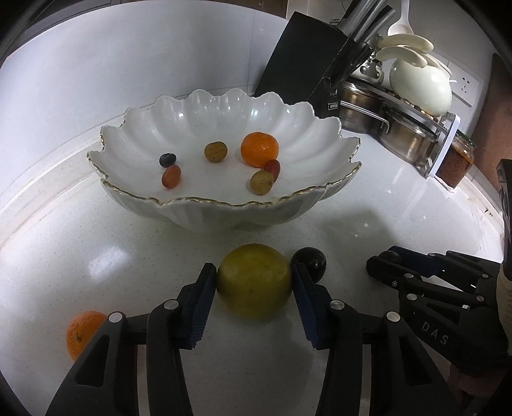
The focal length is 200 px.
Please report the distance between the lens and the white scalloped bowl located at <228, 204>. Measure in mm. Somewhere near 99 mm.
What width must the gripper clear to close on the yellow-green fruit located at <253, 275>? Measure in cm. Roughly 4.2 cm.
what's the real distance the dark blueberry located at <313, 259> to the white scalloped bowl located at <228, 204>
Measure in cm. Roughly 7.4 cm.
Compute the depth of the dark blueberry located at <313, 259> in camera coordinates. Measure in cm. 13.3 cm from the camera.
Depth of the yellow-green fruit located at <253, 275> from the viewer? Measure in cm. I'd estimate 10.1 cm.
